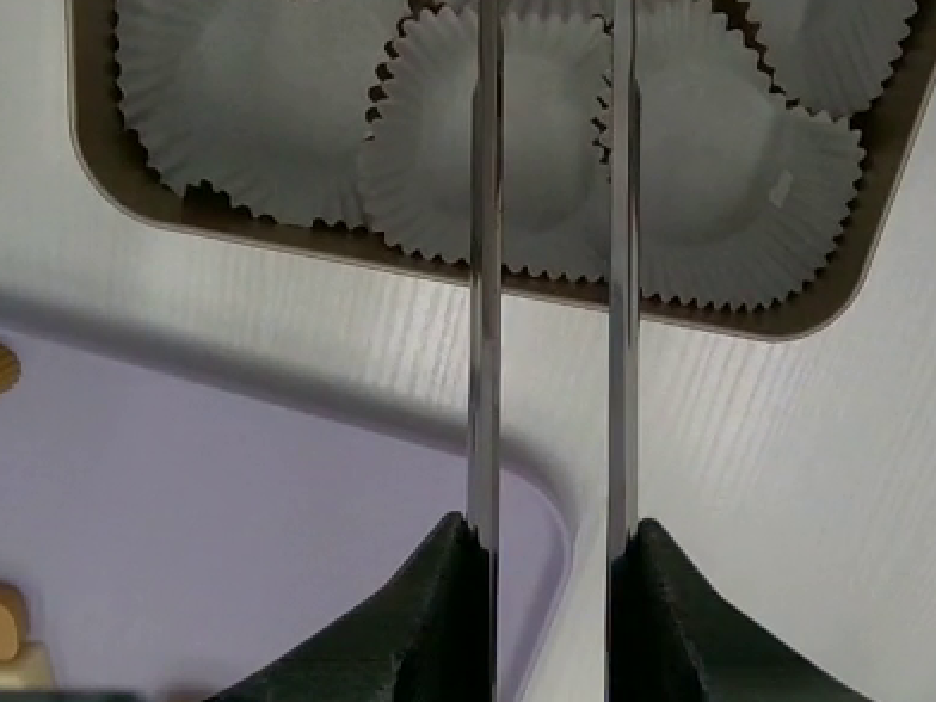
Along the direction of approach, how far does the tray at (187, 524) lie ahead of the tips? Around 9 centimetres
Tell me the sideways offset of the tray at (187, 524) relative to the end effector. 12 centimetres left
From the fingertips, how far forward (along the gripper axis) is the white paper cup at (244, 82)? Around 14 centimetres
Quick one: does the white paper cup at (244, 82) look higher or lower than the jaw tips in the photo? Higher
